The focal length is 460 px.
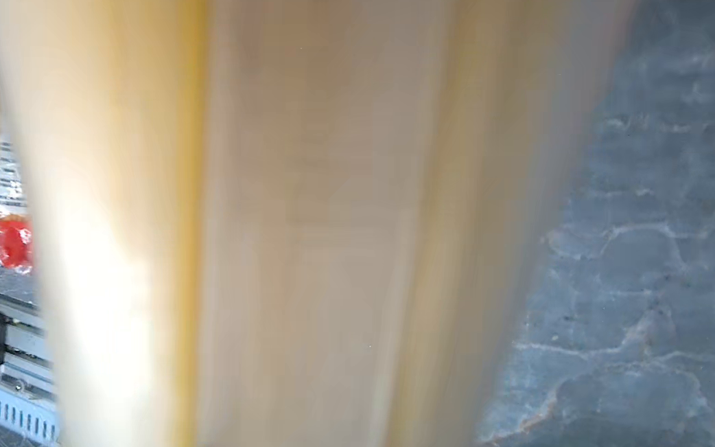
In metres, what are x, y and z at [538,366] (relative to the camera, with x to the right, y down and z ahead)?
(0.113, 0.090, 0.366)

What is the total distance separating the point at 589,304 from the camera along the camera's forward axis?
1.180ft

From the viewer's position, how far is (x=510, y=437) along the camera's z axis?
37.2cm

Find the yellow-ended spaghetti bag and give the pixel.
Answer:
(294,232)

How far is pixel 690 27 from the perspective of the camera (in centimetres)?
34.1

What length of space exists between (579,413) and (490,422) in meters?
0.053

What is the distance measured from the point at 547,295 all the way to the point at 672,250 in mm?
69

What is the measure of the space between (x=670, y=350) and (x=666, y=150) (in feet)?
0.376

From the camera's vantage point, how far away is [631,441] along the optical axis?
1.197 feet

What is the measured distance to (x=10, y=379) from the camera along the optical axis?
41.0 centimetres

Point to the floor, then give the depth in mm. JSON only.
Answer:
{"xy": [687, 232], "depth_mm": 351}

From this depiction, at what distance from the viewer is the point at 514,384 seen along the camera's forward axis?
36.8 cm

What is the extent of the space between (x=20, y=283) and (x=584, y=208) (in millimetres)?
489

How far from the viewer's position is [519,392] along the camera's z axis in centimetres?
36.9

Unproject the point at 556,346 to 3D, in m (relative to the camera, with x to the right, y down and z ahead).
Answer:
(0.123, 0.076, 0.364)

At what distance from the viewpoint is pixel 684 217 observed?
1.151 feet
